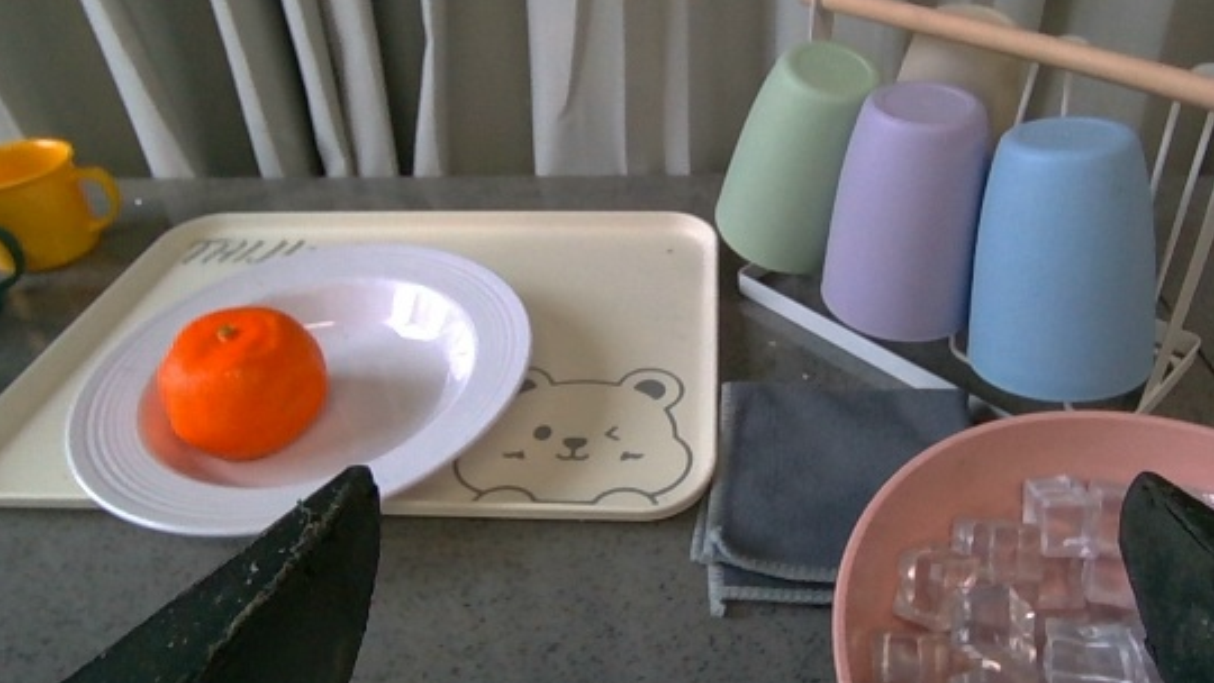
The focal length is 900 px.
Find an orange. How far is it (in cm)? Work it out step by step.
Position in the image: (241, 383)
Edge pixels: (214, 310), (271, 452)
Apparent span = √((271 − 214)² + (452 − 310)²) = 153 px
Actual span ≈ 7.2 cm
Depth = focal length × actual span / apparent span = 900 × 7.2 / 153 = 42.4 cm
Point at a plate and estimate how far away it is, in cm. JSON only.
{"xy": [441, 356], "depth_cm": 47.8}
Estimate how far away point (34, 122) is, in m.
0.68
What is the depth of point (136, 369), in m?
0.44
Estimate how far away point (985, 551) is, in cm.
30.1
